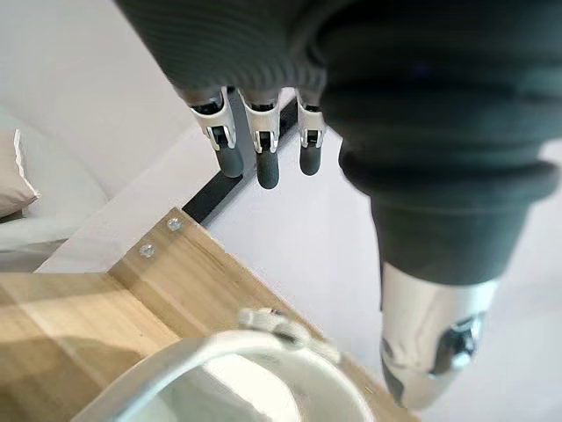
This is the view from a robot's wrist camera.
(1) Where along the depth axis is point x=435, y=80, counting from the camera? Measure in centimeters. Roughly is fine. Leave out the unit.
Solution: 4
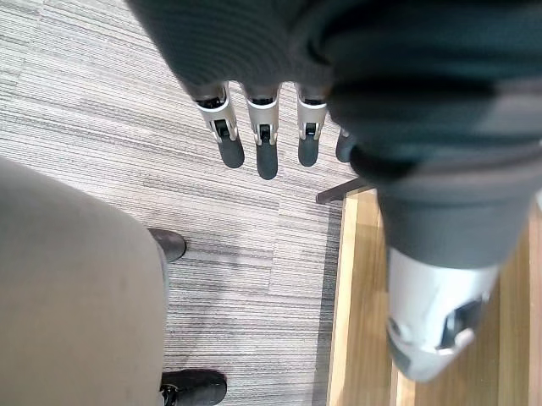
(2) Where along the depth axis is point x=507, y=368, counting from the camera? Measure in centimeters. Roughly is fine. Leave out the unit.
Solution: 26
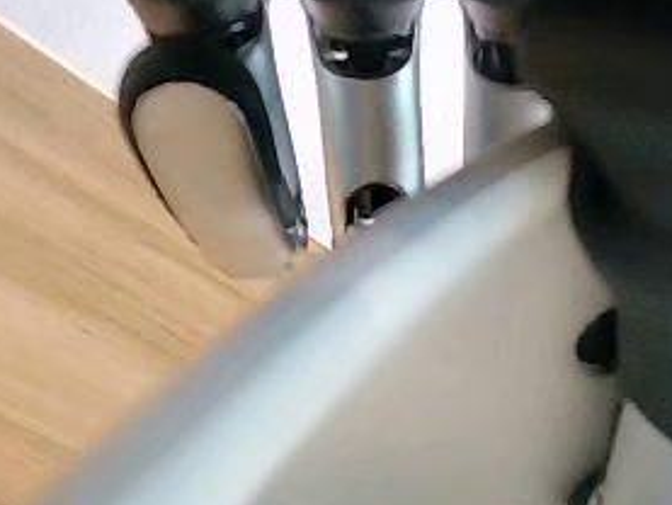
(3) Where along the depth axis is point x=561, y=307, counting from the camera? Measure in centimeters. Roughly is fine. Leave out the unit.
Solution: 7
